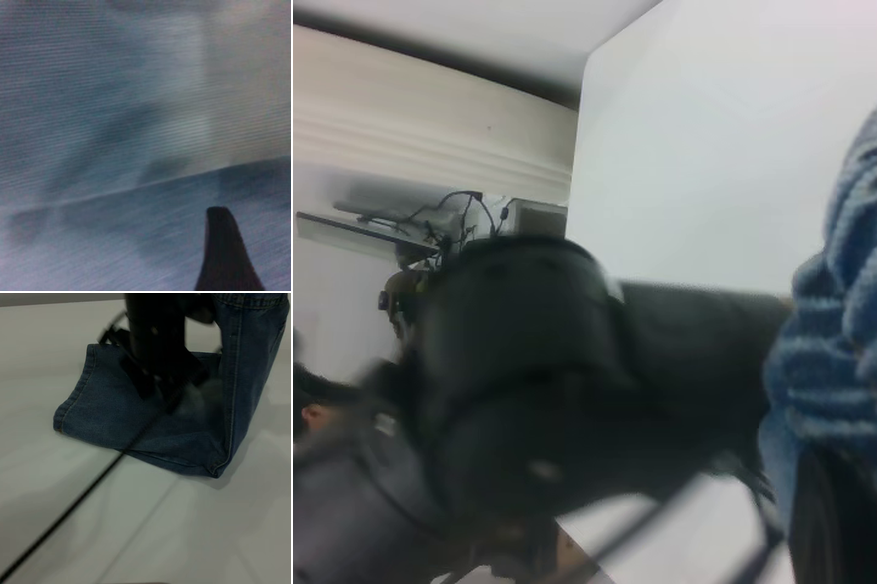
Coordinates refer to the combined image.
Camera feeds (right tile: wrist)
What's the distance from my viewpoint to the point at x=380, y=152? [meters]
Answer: 0.999
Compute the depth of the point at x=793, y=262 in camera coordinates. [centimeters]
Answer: 50.0
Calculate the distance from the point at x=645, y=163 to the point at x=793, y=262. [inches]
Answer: 10.9
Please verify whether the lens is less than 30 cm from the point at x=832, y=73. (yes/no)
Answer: No.
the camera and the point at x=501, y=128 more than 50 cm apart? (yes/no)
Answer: Yes.
